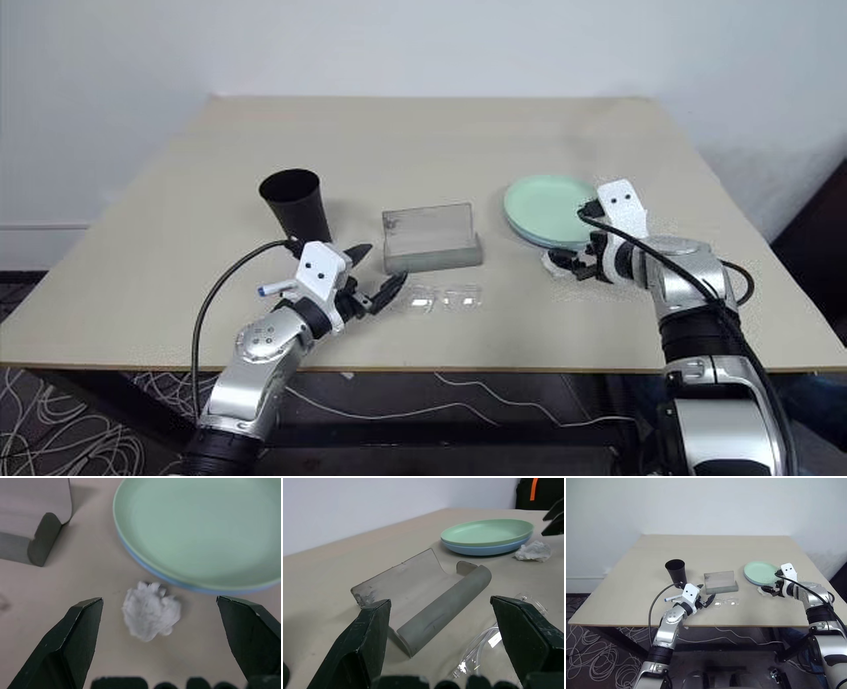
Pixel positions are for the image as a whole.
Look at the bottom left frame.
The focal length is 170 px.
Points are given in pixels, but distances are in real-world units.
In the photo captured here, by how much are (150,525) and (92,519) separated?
0.227 feet

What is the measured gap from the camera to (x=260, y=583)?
0.448 feet

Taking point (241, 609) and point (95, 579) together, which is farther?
point (95, 579)

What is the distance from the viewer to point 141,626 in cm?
14.3

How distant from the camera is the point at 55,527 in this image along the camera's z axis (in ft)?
0.603

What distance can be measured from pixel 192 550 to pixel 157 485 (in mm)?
98

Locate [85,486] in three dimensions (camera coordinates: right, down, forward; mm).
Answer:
(-70, -129, 228)

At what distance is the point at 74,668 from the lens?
64 millimetres

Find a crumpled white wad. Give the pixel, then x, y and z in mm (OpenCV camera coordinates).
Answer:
[150, 615], at (10, 27, 144)

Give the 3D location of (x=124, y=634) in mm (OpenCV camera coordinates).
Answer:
(-12, 43, 147)

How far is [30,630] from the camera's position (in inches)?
5.88

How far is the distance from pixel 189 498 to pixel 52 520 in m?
0.163

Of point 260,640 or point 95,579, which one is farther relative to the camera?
point 95,579

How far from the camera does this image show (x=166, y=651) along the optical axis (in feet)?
0.453

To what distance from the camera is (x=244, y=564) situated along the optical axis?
16.8cm

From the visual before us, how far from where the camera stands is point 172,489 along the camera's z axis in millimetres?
217

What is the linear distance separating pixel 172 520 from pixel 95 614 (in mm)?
154

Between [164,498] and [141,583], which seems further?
[164,498]
